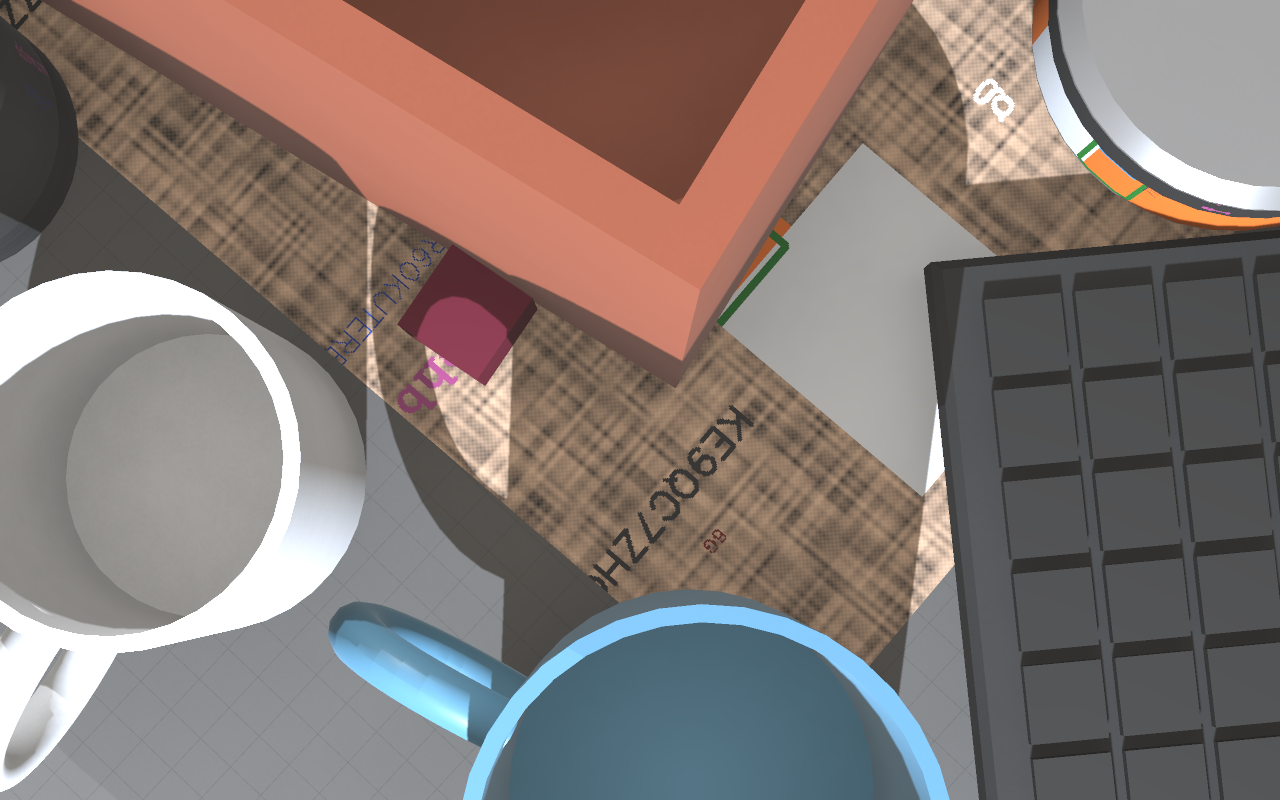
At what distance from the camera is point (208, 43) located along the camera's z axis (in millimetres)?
319

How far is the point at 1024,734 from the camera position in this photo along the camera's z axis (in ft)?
1.34

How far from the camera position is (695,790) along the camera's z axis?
1.366 ft

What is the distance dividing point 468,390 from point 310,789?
9.1cm

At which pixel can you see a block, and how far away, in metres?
[468,315], 0.407 metres

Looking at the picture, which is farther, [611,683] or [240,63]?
[611,683]

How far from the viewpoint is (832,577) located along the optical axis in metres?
0.42

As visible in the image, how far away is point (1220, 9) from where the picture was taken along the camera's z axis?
1.301 ft

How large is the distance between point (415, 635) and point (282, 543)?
0.172 ft

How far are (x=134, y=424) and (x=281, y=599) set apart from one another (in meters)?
0.06

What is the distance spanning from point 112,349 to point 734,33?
14.8 cm

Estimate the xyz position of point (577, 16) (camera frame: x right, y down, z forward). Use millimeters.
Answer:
(-14, -83, 429)

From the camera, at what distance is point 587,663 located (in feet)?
1.37

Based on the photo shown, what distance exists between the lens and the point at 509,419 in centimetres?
42.6

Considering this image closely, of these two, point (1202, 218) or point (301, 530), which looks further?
point (1202, 218)

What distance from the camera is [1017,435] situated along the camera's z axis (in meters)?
0.41

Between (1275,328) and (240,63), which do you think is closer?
(240,63)

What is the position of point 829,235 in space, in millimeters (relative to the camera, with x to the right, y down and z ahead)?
(41, -36, 429)
